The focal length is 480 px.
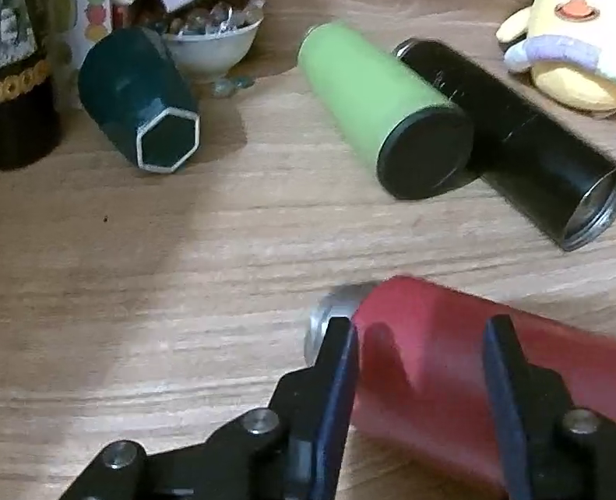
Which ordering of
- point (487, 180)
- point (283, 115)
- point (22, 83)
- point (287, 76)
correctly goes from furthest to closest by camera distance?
point (287, 76)
point (283, 115)
point (487, 180)
point (22, 83)

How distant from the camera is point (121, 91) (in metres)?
0.268

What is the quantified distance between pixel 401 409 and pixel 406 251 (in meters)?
0.149

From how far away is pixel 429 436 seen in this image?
117 millimetres

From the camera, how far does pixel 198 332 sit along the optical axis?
21.5cm

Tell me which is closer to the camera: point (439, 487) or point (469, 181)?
point (439, 487)

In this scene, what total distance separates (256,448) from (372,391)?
60 mm

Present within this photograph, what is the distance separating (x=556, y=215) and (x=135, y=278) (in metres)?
0.233

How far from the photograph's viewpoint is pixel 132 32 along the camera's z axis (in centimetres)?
29.2

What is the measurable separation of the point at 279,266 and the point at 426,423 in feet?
0.473

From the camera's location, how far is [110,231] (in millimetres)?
258

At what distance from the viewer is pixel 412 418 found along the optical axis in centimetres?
12.0

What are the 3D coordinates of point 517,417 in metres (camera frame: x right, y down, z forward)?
(0.036, 0.031, 0.076)

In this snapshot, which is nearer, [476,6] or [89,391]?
[89,391]

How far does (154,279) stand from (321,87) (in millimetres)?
188

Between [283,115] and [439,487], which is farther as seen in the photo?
[283,115]

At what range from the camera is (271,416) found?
0.085m

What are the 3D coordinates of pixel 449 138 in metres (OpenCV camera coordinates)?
(0.083, -0.066, 0.269)

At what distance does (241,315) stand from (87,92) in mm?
189

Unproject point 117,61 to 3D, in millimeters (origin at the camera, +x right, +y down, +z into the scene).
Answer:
(-129, -116, 276)

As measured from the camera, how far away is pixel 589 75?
363 millimetres

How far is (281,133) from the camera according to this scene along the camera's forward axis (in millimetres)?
346

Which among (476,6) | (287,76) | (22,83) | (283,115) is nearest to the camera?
(22,83)
